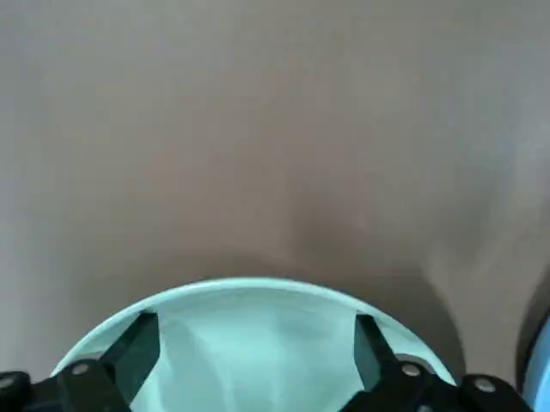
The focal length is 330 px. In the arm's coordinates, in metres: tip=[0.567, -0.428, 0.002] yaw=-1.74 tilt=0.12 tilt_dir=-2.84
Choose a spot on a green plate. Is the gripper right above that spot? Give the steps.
Green plate: pixel (258, 312)
Spot straight below the gripper: (258, 318)
Error right in the picture ≈ -0.001 m
Error up in the picture ≈ 0.005 m
Picture right, in the arm's axes = (cos(yaw), sin(yaw)) = (cos(-1.74), sin(-1.74)) = (-0.168, -0.986)
Picture up, in the arm's axes = (-sin(yaw), cos(yaw)) = (0.986, -0.168)
Move = error right × picture right + error up × picture up = -0.001 × (-0.168, -0.986) + 0.005 × (0.986, -0.168) = (0.005, 0.000) m
Goal = tip + move = (0.567, -0.428) + (0.005, 0.000) = (0.572, -0.428) m
Length of the move = √(0.005² + 0.000²) = 0.005 m
Lined up (within 0.02 m)? 0.005 < 0.02, so yes
